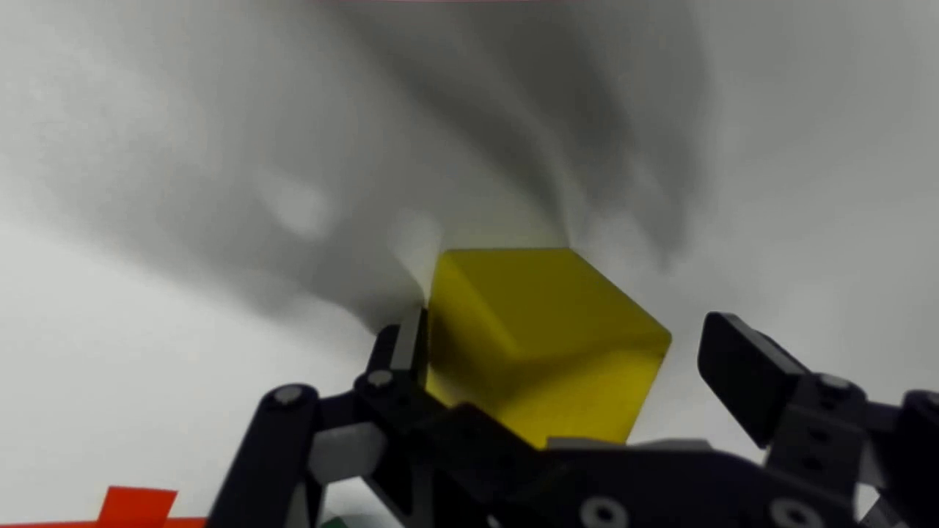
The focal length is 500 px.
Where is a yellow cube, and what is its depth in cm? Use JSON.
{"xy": [543, 314], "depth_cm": 12.9}
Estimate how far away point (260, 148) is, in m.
0.116
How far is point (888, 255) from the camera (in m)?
0.256
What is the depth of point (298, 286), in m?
0.136
